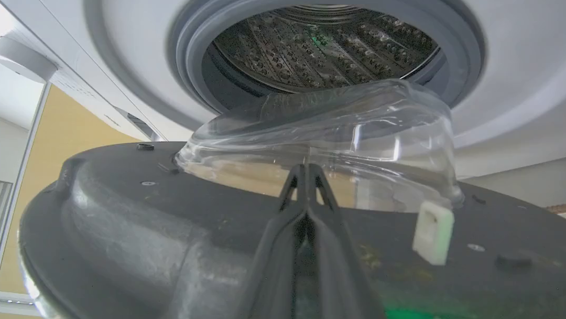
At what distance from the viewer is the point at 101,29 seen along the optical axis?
0.754 feet

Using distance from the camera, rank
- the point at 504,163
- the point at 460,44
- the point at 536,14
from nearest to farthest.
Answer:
1. the point at 536,14
2. the point at 460,44
3. the point at 504,163

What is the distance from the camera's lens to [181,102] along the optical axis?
1.197 feet

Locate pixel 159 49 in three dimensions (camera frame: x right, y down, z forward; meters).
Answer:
(-0.117, -0.106, 0.254)

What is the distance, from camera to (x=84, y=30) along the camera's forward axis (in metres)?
0.226

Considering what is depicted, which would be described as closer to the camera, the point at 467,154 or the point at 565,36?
the point at 565,36

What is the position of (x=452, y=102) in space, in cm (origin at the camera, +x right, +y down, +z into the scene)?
(19.8, -6.7, 28.4)

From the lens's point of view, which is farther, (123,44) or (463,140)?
(463,140)

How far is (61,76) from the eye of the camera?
0.318 meters

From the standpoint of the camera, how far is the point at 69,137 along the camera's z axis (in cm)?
100.4

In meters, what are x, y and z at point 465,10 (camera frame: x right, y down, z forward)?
(0.135, -0.110, 0.177)

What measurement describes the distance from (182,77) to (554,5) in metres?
0.336

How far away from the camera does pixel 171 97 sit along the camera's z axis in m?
0.355

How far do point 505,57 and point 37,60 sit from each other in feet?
1.535

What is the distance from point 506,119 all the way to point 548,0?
0.185m

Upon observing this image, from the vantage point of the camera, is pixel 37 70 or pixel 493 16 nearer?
pixel 493 16

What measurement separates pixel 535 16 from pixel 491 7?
0.118 ft

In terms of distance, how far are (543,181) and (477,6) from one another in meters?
0.464

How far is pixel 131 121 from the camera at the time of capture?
43.0cm

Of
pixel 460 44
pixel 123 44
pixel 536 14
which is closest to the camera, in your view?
pixel 536 14

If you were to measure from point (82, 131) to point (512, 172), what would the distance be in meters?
1.361

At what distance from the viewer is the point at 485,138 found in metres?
0.348

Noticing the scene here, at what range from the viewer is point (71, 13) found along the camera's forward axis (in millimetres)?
207
